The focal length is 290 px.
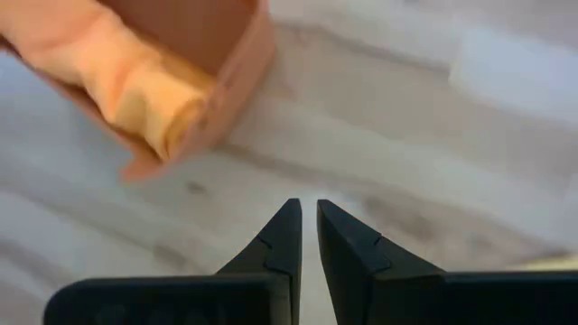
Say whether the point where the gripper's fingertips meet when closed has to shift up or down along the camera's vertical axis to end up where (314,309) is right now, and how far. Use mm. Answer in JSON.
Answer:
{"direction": "down", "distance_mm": 100}

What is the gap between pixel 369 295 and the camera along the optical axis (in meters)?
0.06

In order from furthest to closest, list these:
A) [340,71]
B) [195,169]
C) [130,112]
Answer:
[195,169], [340,71], [130,112]

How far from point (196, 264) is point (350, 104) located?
184 millimetres

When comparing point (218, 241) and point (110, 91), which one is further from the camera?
point (218, 241)

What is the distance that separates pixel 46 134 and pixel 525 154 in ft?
1.29

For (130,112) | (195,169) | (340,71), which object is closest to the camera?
(130,112)

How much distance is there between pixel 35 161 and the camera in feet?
0.91

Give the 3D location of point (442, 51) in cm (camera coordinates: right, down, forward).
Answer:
(10.7, -7.5, 20.0)

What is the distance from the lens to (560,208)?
194mm

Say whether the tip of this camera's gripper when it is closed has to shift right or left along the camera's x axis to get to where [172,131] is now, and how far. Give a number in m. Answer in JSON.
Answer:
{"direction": "left", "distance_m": 0.083}

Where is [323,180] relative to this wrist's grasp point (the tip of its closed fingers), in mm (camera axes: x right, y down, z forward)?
(17, -4, 115)

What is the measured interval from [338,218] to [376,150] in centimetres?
13.9

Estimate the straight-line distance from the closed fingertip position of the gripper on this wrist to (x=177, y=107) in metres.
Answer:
0.12

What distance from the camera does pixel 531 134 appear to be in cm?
19.4

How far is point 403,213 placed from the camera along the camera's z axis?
0.704ft

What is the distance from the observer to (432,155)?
20.7 cm

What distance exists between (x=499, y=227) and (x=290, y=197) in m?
0.15

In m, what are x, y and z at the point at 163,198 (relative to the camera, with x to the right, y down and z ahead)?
(-0.106, 0.032, 0.253)

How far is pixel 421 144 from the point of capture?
20.8 cm

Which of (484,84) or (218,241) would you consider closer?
(484,84)

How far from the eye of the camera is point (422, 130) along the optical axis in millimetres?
207

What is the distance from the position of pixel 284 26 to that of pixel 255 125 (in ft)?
0.25

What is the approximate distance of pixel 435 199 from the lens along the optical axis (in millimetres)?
209

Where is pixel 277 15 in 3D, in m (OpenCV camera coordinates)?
(-0.007, -0.109, 0.221)

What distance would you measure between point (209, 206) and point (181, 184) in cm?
3.0
